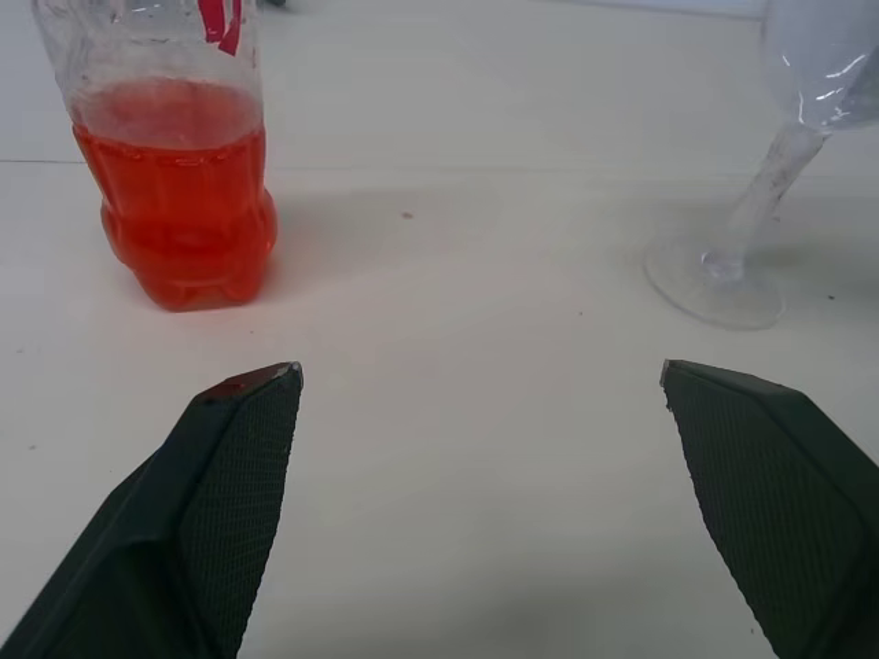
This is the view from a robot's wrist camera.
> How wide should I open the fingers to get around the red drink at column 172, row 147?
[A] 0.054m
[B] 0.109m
[A] 0.054m
